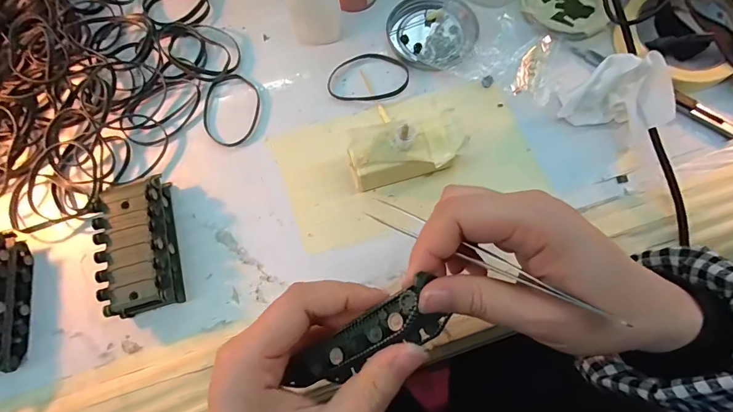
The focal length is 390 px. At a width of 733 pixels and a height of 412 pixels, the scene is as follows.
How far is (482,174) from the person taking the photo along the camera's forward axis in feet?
1.011

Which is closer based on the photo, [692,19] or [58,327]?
[58,327]

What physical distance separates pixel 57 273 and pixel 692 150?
502mm

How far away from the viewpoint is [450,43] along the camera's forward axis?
1.111ft

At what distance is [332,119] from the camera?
32.7cm

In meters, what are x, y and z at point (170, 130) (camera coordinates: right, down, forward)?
(-0.166, -0.064, 0.325)

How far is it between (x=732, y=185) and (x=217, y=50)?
1.429 ft

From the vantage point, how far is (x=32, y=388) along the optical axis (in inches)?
10.49

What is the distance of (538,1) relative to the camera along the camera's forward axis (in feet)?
1.168

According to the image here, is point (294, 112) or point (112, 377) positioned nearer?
point (112, 377)

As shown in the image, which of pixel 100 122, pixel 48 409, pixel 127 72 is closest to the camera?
pixel 48 409

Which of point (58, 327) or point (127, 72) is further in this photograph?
point (127, 72)

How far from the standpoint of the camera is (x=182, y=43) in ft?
1.182

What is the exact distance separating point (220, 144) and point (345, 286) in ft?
0.647

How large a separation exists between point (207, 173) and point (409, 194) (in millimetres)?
164

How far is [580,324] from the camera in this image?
0.548ft

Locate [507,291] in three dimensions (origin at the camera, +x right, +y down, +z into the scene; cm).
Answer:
(6.4, 3.9, 17.5)

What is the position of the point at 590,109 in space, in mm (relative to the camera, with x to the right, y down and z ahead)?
(180, -78, 310)

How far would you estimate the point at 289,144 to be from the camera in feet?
1.047

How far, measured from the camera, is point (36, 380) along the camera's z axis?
26.9 centimetres

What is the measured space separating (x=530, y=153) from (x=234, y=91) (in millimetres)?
254

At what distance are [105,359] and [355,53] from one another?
0.308 meters

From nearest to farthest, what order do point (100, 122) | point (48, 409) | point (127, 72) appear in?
point (48, 409) < point (100, 122) < point (127, 72)
